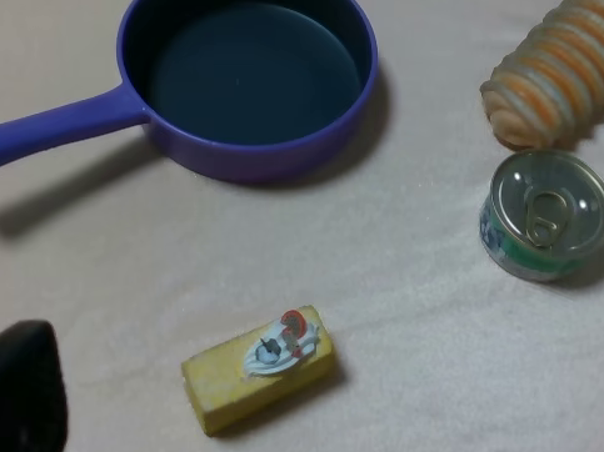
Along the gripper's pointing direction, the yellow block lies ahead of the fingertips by 15.9 centimetres.
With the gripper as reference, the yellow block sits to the left.
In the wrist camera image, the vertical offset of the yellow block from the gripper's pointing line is 13.4 centimetres down.
